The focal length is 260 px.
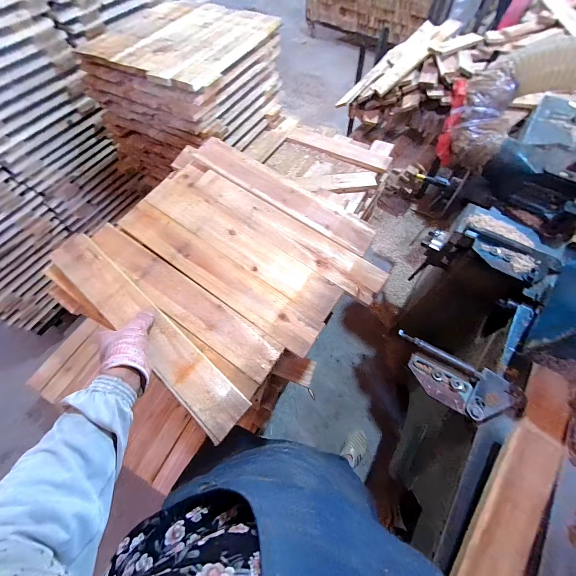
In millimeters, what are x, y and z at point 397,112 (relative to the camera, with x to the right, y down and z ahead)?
(638, -1028, 1542)

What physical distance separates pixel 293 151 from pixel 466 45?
1.196 meters

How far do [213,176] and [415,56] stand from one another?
1565 millimetres

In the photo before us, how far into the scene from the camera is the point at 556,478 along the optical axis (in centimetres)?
51.4

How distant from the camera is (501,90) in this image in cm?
76.7

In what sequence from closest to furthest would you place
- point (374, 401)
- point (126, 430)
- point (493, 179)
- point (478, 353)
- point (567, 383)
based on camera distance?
point (126, 430) < point (567, 383) < point (478, 353) < point (493, 179) < point (374, 401)

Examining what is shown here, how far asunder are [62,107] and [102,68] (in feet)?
1.221

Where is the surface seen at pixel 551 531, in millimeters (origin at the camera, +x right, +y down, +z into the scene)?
(479, 443, 479)

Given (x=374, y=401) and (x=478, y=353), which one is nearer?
(x=478, y=353)

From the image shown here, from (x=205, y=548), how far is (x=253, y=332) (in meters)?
0.325

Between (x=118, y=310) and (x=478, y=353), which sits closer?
(x=118, y=310)

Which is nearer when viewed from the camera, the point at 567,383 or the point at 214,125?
the point at 567,383

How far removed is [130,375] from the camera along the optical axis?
38.2 cm

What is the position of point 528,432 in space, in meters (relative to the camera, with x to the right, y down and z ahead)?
(0.487, 0.291, 0.533)

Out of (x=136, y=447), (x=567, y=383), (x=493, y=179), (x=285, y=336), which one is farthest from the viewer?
(x=136, y=447)

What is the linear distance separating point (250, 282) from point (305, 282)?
0.111 metres

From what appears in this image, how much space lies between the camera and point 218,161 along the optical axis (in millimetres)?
656

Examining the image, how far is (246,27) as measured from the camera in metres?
0.872

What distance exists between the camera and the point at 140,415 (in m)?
1.116

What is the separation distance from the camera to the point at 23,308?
1.254m

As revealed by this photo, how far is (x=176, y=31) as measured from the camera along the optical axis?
2.942 feet

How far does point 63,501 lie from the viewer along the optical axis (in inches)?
10.56

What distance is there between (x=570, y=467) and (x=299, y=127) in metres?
1.323
